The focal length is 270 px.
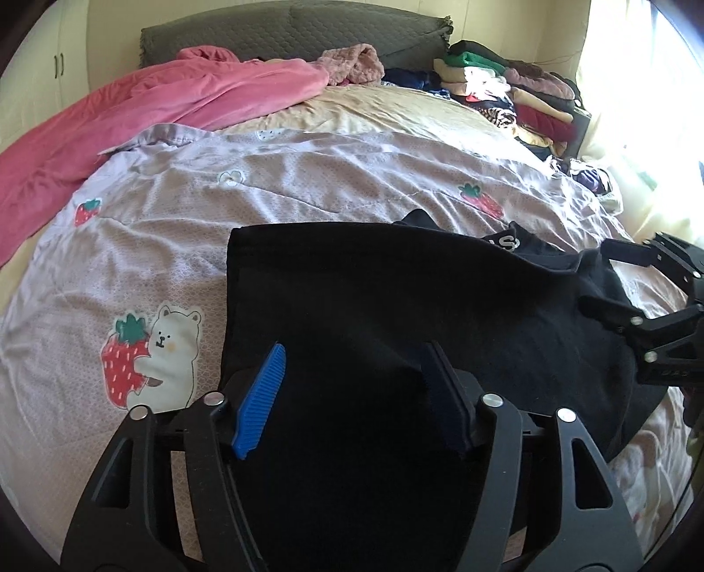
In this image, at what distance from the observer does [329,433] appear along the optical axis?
0.374ft

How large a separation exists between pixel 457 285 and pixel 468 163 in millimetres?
328

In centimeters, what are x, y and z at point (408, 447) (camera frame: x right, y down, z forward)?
(2.7, 7.9, 10.9)

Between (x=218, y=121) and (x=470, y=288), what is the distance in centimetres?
64.2

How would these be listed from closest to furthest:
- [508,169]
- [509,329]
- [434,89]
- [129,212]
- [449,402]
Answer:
[449,402], [509,329], [129,212], [508,169], [434,89]

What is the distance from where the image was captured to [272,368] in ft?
0.334

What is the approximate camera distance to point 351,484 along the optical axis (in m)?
0.099

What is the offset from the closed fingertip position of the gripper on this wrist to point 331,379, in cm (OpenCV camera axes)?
(-1.0, 1.5, 0.0)

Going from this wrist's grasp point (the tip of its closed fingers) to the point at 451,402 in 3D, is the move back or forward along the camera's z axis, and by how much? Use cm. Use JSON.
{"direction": "back", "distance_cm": 5.1}

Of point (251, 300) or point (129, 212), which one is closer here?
point (251, 300)

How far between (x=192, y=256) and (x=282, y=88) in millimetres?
684

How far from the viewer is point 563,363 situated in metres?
0.141

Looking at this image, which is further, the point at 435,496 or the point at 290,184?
the point at 290,184

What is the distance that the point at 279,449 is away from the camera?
10.7 centimetres

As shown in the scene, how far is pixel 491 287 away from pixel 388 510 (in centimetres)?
14.8

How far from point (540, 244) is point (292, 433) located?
1.006 ft

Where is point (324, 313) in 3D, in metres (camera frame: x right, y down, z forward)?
(-0.016, 0.019, 0.153)

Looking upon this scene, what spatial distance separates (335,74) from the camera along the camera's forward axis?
40.94 inches

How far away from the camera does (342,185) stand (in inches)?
10.97

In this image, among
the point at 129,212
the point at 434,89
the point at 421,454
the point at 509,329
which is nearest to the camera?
the point at 421,454

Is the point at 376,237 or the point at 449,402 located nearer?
the point at 449,402

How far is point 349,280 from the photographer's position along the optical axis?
167mm

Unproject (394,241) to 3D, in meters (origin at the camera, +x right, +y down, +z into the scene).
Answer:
(0.027, -0.025, 0.169)

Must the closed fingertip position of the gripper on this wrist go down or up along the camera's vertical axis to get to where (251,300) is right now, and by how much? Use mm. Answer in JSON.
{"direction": "up", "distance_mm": 23}

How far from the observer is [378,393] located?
126mm

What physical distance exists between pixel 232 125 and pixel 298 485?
0.703m

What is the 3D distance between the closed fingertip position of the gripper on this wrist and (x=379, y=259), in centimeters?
6.5
